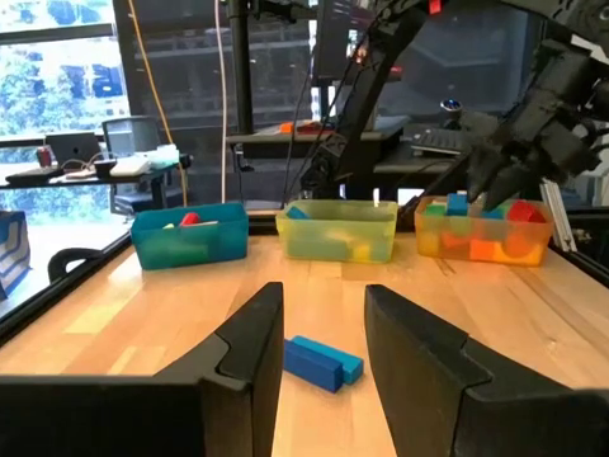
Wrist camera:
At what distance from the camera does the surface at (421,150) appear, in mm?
1128 mm.
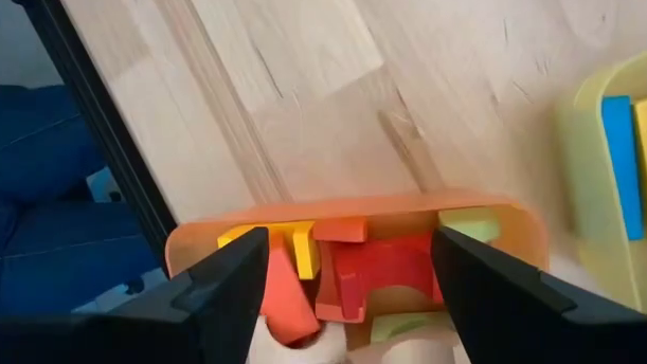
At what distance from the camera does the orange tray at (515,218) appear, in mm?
157 mm.
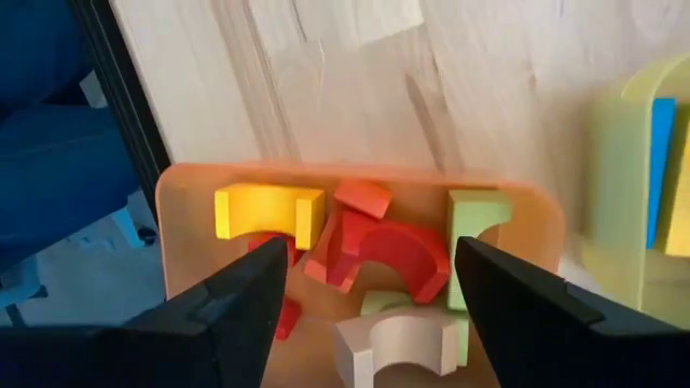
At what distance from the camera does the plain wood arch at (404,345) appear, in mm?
194 mm.
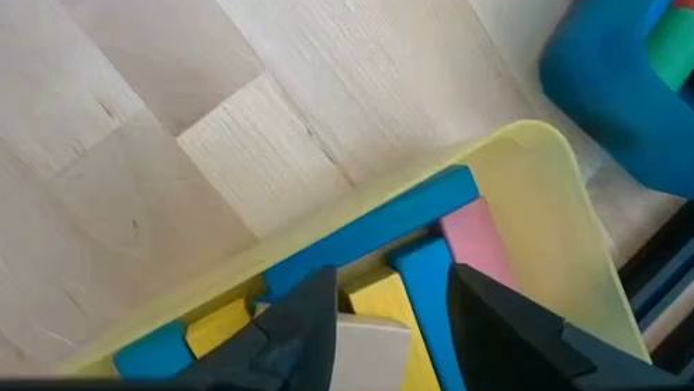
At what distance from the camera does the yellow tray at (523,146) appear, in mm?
159 mm.
